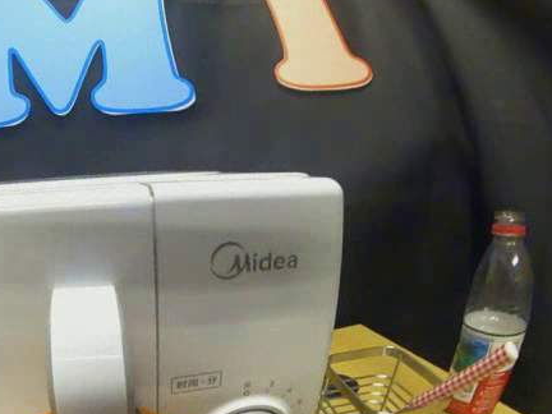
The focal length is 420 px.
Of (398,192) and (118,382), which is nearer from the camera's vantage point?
(118,382)

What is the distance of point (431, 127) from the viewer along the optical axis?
2.145 feet

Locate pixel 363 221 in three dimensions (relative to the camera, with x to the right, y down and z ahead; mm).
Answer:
(131, 21, 613)

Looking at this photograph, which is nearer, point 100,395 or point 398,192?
point 100,395

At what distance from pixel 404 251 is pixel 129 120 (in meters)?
0.457

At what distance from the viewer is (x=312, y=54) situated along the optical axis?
0.622 meters

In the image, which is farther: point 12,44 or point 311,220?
point 12,44

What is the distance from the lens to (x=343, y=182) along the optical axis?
606mm

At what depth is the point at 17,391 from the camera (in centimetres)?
10.0

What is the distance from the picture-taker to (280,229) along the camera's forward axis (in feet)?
0.447

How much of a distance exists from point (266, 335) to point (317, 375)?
3.5 cm

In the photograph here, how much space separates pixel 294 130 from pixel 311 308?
0.479 meters

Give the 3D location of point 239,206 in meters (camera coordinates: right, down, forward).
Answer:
(-0.011, 0.000, 0.129)

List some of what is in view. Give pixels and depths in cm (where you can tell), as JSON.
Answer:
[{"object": "tall white door handle", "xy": [92, 412], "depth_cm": 8.7}, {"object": "clear plastic bottle", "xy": [488, 335]}]

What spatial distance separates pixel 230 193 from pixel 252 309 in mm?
44

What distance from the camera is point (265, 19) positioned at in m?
0.611

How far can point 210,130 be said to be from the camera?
0.562 metres

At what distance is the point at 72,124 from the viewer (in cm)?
49.4
